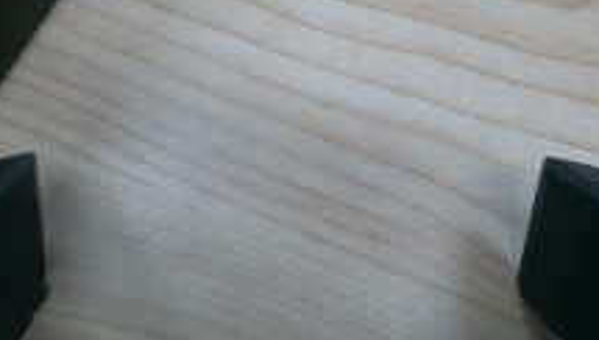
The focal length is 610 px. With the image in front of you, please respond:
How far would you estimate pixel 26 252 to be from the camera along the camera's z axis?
80 millimetres

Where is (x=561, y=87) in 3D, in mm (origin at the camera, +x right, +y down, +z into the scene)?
(51, -16, 126)

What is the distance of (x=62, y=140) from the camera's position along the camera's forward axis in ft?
0.358

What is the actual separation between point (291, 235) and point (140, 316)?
2.9 cm

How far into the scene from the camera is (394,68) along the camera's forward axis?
125 millimetres

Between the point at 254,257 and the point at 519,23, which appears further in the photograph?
the point at 519,23

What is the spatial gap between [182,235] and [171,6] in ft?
0.170

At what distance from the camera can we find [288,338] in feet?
0.321

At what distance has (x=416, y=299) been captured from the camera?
103 millimetres

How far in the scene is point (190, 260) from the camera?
0.102 metres

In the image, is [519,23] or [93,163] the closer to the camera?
[93,163]

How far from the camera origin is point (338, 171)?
11.2 centimetres

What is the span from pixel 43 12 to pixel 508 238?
99mm

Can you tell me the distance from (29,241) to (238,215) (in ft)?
0.121

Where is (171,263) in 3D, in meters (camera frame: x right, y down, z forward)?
(-0.022, 0.016, 0.101)

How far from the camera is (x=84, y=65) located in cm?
11.7

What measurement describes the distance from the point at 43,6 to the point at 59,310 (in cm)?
6.2

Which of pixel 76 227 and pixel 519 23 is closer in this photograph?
pixel 76 227

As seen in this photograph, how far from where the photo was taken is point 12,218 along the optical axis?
0.249ft

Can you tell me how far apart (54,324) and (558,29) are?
0.376 ft

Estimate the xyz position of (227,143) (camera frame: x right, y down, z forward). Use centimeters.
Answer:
(-1.4, -0.5, 11.3)
